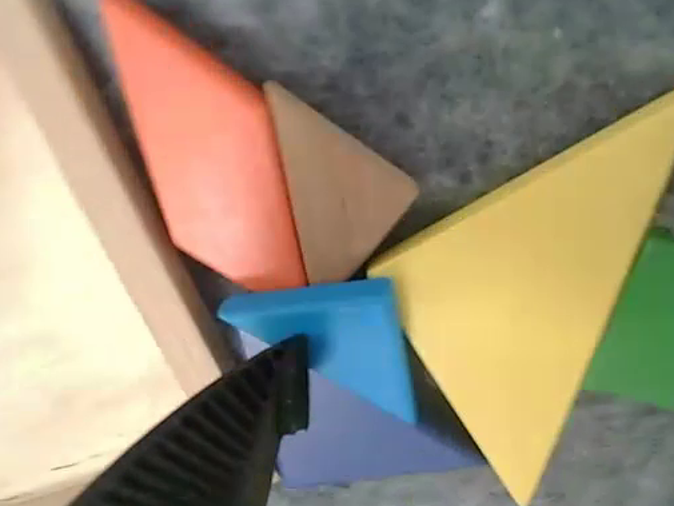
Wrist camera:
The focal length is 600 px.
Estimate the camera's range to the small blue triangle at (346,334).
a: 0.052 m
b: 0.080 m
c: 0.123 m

c

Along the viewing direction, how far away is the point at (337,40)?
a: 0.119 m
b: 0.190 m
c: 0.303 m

a

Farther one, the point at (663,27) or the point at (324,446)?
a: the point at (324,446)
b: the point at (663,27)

a

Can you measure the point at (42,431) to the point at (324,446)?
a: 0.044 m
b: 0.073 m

b

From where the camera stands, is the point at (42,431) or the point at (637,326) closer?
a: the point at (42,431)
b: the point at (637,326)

b

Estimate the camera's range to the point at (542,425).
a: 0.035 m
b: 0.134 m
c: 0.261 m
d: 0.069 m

b

